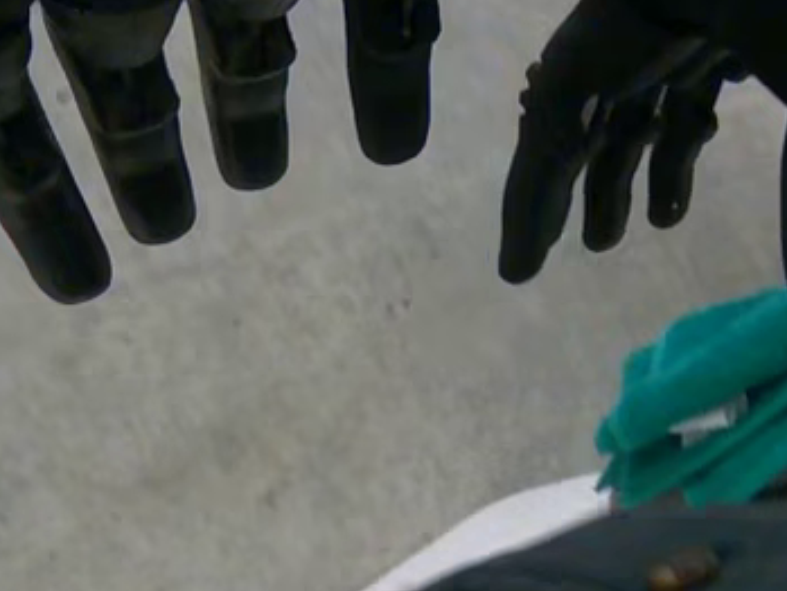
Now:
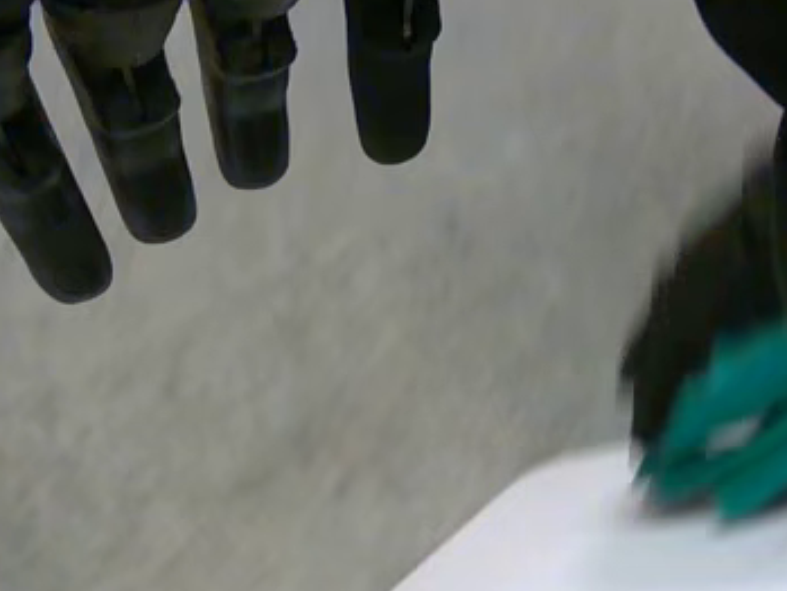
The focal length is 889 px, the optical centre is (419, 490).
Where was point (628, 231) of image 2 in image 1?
[618, 261]
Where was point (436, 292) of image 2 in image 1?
[397, 296]
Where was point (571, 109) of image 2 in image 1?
hidden
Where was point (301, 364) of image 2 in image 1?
[230, 354]
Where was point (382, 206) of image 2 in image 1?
[340, 199]
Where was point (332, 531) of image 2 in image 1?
[253, 544]
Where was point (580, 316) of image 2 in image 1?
[561, 343]
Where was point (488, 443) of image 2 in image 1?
[448, 466]
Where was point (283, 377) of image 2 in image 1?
[206, 366]
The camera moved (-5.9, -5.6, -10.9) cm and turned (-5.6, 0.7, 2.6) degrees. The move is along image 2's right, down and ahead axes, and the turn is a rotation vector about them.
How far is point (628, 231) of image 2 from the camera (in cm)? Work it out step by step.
In image 1: (618, 261)
Lens distortion: small
Without the rotation = (618, 261) rotated by (5.6, -0.7, -2.6) degrees = (600, 157)
Shift in y = 157 - 231 = -74 px
Pixels from centre = 157 - 490 = -333 px
Depth = (focal length * move down - pixels from centre * move ahead) / shift = (889 * (-5.6) - (-333) * (-10.9)) / (-74) = (-4978.4 - 3629.7) / (-74) = -8608.1 / (-74) = 116.3 cm
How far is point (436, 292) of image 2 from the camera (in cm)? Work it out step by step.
In image 1: (397, 296)
Lens distortion: small
Without the rotation = (397, 296) rotated by (5.6, -0.7, -2.6) degrees = (374, 204)
Shift in y = 204 - 292 = -88 px
Pixels from centre = 204 - 490 = -286 px
Depth = (focal length * move down - pixels from centre * move ahead) / shift = (889 * (-5.6) - (-286) * (-10.9)) / (-88) = (-4978.4 - 3117.4) / (-88) = -8095.8 / (-88) = 92.0 cm
